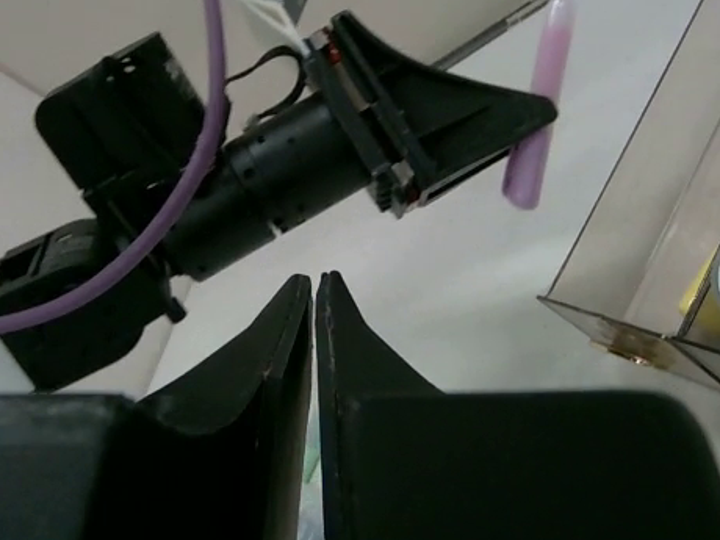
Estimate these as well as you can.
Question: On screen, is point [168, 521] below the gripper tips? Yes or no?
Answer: yes

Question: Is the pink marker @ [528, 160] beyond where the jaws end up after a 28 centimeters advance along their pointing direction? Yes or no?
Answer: no

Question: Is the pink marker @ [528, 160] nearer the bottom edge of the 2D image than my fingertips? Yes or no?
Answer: no

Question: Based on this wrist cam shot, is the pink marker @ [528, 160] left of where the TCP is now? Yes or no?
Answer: no

